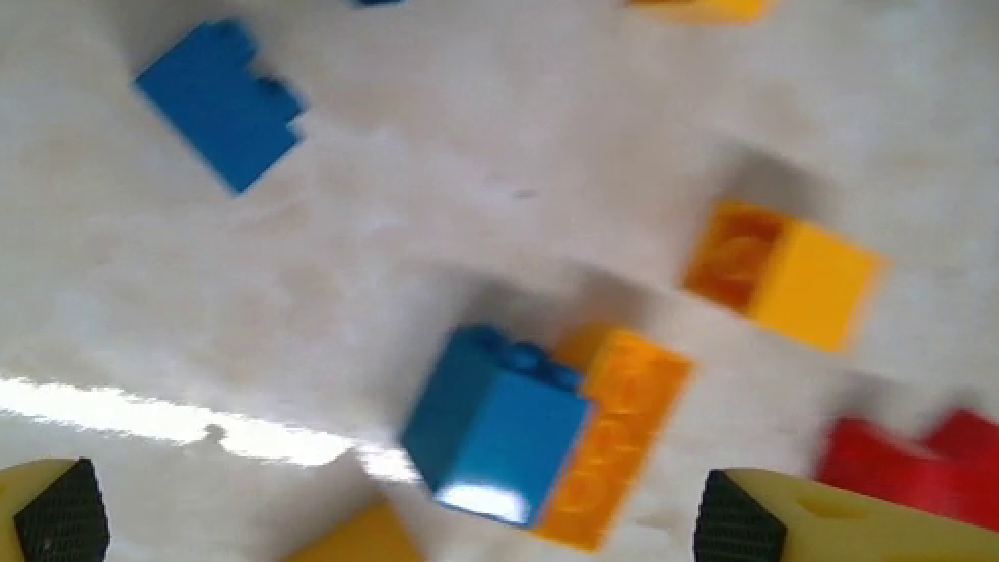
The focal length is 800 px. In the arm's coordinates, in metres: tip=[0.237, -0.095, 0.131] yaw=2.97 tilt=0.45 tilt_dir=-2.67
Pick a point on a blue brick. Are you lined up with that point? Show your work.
Blue brick: at (494, 420)
Going straight down, the gripper lands at: (233, 264)
Gap right in the picture ≈ 0.057 m
Gap up in the picture ≈ -0.038 m
Picture right, in the arm's axes = (cos(yaw), sin(yaw)) = (cos(2.97), sin(2.97)) = (-0.985, 0.171)
Picture up, in the arm's axes = (-sin(yaw), cos(yaw)) = (-0.171, -0.985)
Move = gap right × picture right + gap up × picture up = 0.057 × (-0.985, 0.171) + (-0.038) × (-0.171, -0.985) = (-0.050, 0.047) m
New position = tip + move = (0.237, -0.095) + (-0.050, 0.047) = (0.187, -0.048) m
Length of the move = √((-0.050)² + 0.047²) = 0.069 m
Lined up (within 0.02 m)? 0.069 ≥ 0.02, so no
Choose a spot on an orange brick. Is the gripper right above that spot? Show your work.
Orange brick: at (622, 410)
Going straight down, the gripper lands at: (233, 264)
Gap right in the picture ≈ 0.102 m
Gap up in the picture ≈ -0.046 m
Picture right, in the arm's axes = (cos(yaw), sin(yaw)) = (cos(2.97), sin(2.97)) = (-0.985, 0.171)
Picture up, in the arm's axes = (-sin(yaw), cos(yaw)) = (-0.171, -0.985)
Move = gap right × picture right + gap up × picture up = 0.102 × (-0.985, 0.171) + (-0.046) × (-0.171, -0.985) = (-0.093, 0.063) m
New position = tip + move = (0.237, -0.095) + (-0.093, 0.063) = (0.144, -0.032) m
Length of the move = √((-0.093)² + 0.063²) = 0.112 m
Lined up (within 0.02 m)? 0.112 ≥ 0.02, so no
